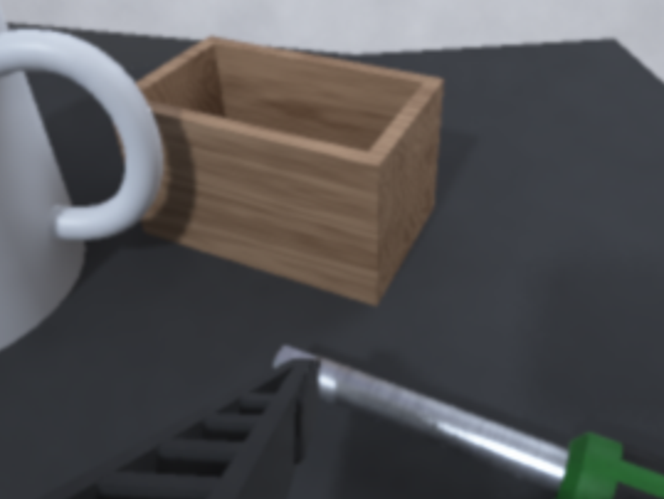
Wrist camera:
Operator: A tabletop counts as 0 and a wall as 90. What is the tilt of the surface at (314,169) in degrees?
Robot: 90
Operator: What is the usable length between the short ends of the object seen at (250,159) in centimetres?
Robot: 7.9
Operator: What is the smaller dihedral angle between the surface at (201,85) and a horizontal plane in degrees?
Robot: 90
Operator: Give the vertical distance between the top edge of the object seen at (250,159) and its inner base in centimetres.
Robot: 4.7
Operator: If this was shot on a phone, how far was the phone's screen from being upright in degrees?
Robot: 41
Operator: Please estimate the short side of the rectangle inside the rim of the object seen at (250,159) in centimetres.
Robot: 4.4
